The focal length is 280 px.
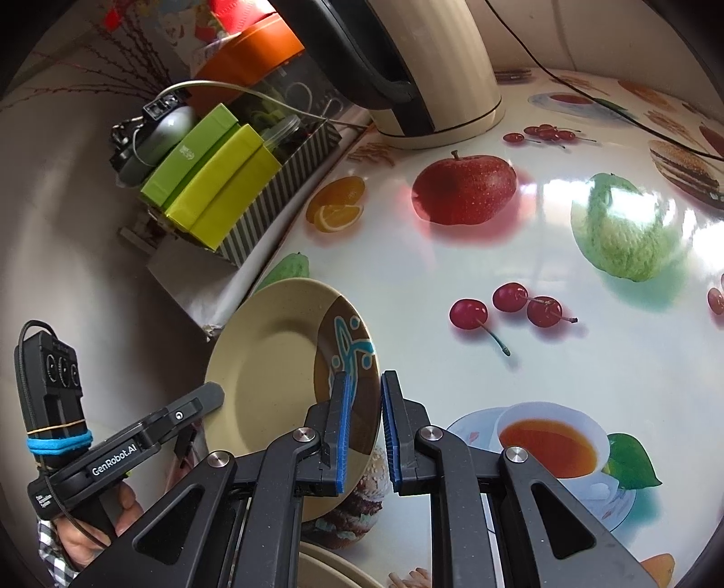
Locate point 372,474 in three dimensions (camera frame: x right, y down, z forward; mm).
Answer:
(6, 88, 128)

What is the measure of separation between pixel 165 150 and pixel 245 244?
19.0cm

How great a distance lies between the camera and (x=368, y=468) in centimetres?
13.0

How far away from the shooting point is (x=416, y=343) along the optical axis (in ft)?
0.494

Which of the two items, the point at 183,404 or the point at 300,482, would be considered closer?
the point at 300,482

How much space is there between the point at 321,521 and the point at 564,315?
0.575ft

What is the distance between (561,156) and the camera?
150 millimetres

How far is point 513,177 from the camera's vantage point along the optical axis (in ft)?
0.541

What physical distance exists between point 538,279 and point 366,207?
0.149 metres

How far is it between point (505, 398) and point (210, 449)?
189 mm

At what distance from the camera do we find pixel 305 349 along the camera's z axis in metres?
0.157

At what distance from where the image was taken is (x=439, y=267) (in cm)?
16.5

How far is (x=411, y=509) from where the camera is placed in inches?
4.33

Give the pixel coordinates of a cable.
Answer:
[588, 97]

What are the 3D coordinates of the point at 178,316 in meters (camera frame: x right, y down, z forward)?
(-0.667, 0.033, 0.859)

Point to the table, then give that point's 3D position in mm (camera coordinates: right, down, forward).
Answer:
(452, 262), at (55, -27, 161)

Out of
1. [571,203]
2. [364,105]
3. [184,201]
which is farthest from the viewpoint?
[184,201]

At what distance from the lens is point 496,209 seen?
161mm

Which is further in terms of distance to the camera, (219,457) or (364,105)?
(364,105)
